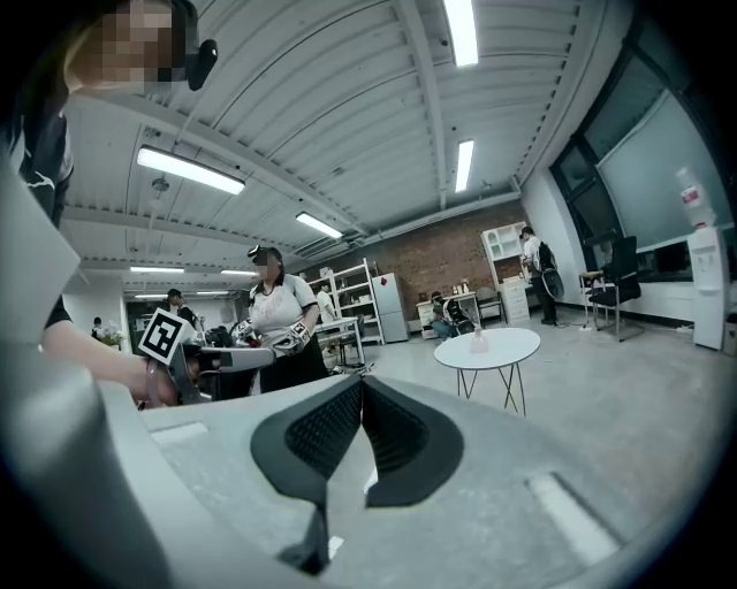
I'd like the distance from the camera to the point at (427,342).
3.16 m.
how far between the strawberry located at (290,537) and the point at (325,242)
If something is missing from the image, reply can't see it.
can't see it
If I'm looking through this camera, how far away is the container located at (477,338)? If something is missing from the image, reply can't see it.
0.66 m.
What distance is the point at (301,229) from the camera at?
3.59 m.
